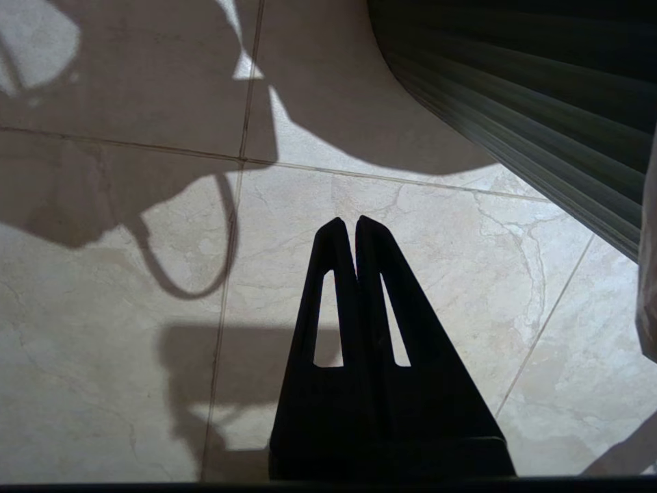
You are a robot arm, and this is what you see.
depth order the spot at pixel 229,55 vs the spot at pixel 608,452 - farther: the spot at pixel 608,452
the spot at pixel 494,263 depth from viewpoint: 15.2 inches
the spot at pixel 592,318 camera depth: 17.7 inches
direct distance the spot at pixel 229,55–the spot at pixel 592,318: 16.3 inches
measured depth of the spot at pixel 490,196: 13.9 inches
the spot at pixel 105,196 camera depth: 11.3 inches
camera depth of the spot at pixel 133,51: 9.9 inches
